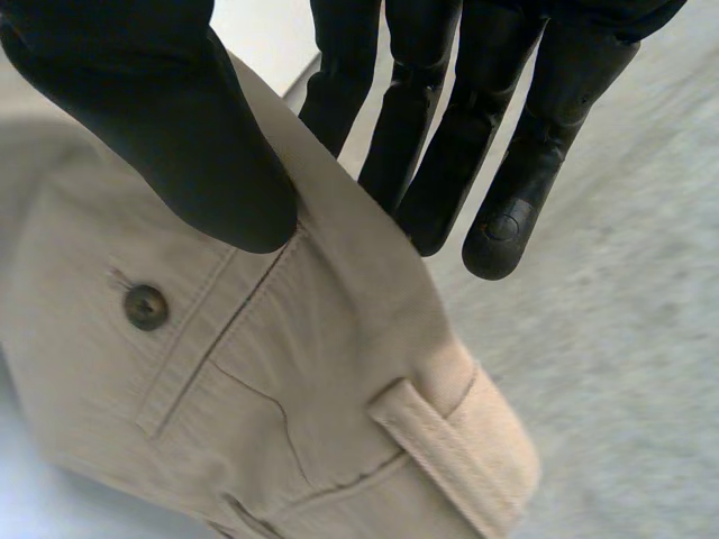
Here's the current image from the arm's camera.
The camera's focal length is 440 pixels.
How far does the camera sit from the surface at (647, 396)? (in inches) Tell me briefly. Roughly 22.5 inches.
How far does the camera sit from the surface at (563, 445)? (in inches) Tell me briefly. Roughly 24.4 inches.
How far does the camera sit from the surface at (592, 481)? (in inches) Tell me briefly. Roughly 23.5 inches.
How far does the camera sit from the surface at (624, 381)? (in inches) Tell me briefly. Roughly 23.1 inches.
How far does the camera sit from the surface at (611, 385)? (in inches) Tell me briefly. Roughly 23.4 inches.
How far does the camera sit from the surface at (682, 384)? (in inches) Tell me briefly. Roughly 21.7 inches.
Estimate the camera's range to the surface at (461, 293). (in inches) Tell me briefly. Roughly 28.6 inches from the viewpoint.
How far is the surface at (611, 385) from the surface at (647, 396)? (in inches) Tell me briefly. Straight line: 1.6 inches.
